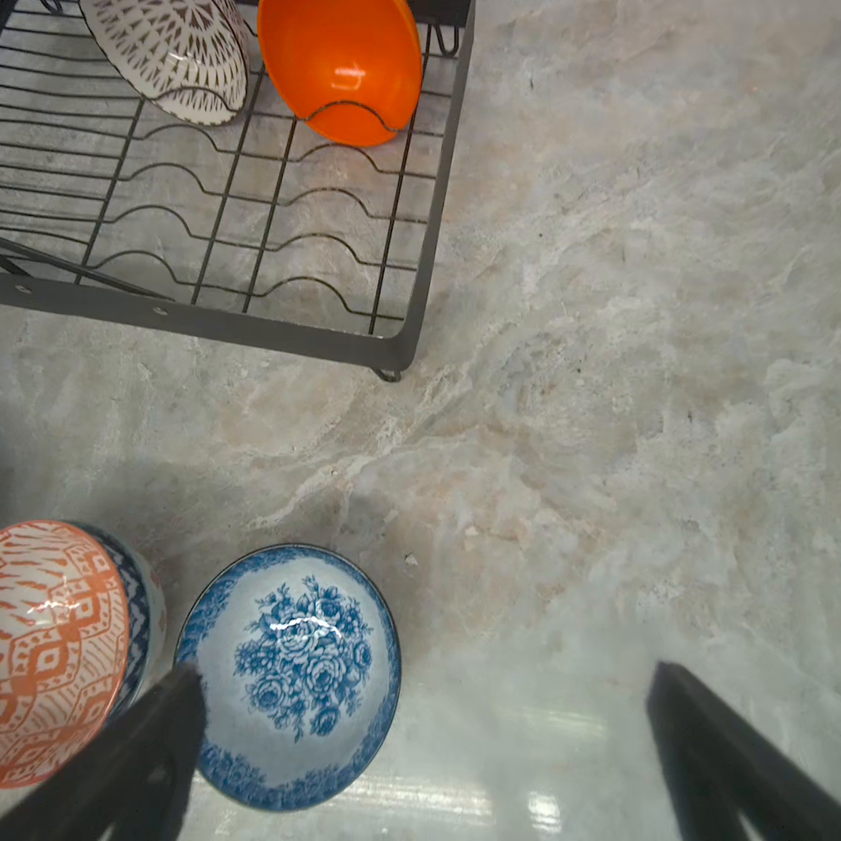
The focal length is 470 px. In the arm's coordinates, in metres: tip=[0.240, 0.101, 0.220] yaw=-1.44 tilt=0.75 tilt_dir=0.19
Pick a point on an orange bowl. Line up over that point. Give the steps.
Orange bowl: at (339, 48)
Spot straight below the gripper: (441, 603)
Offset right in the picture ≈ -0.063 m
Offset up in the picture ≈ 0.349 m
Picture right, in the arm's axes = (cos(yaw), sin(yaw)) = (cos(-1.44), sin(-1.44)) = (0.130, -0.991)
Picture up, in the arm's axes = (-sin(yaw), cos(yaw)) = (0.991, 0.130)
Move = offset right × picture right + offset up × picture up = -0.063 × (0.130, -0.991) + 0.349 × (0.991, 0.130) = (0.338, 0.108) m
Target = tip + move = (0.240, 0.101) + (0.338, 0.108) = (0.578, 0.209) m
Distance to move = √(0.338² + 0.108²) = 0.355 m
Lined up before the move (within 0.02 m)? 0.355 ≥ 0.02, so no
